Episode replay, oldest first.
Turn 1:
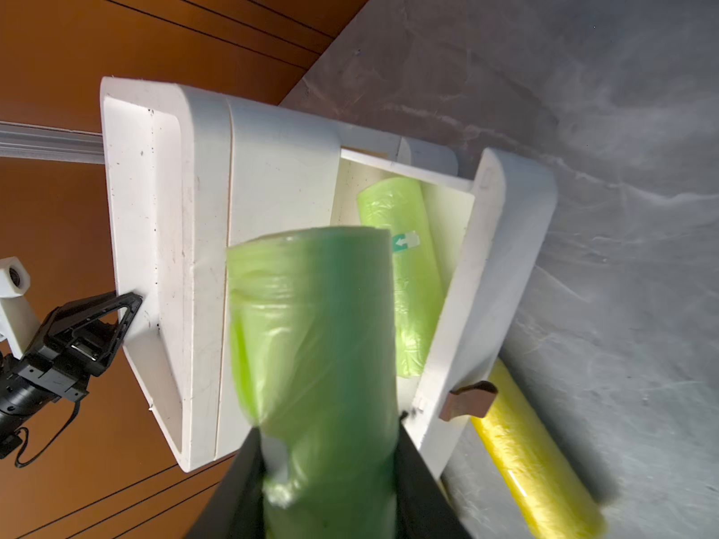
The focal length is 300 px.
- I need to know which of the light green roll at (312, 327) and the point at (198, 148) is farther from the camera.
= point at (198, 148)
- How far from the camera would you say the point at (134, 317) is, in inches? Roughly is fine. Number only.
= 13
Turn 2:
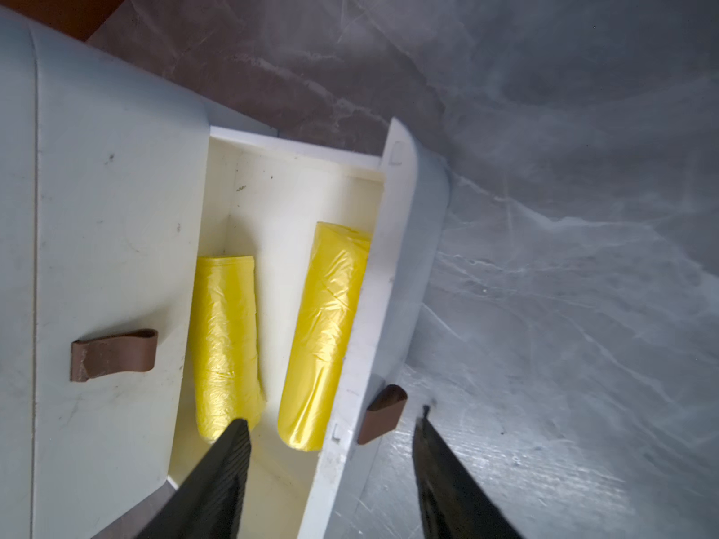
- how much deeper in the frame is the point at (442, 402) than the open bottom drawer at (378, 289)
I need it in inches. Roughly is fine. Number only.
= 3
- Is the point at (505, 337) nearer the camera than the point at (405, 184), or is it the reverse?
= point at (405, 184)
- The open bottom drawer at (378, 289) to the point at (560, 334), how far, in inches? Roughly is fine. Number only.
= 4
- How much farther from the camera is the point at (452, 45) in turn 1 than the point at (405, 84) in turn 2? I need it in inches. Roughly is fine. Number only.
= 5
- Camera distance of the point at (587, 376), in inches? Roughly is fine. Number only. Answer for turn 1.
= 10
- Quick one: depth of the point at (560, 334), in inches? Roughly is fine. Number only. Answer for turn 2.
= 7
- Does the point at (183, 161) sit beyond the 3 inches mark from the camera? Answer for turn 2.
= yes
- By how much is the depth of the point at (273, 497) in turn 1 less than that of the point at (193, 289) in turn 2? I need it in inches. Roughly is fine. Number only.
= 4
